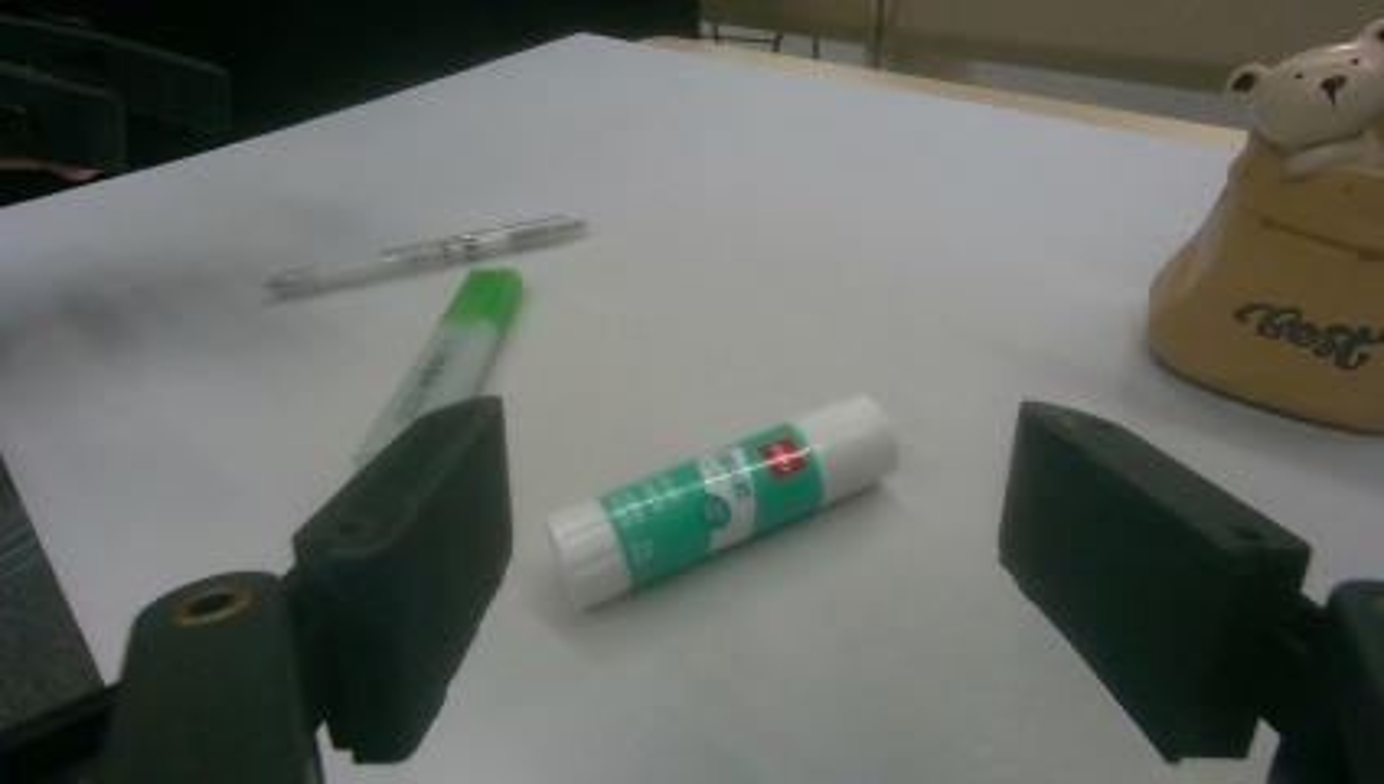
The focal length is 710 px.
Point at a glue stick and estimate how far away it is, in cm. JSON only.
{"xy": [660, 524], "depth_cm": 17.8}
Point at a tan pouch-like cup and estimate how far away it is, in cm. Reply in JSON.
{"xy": [1264, 295], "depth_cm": 20.4}
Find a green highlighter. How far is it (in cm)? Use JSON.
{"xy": [445, 380], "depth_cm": 24.1}
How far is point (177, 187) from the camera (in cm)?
41.9
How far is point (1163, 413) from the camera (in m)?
0.228
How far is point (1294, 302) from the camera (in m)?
0.199
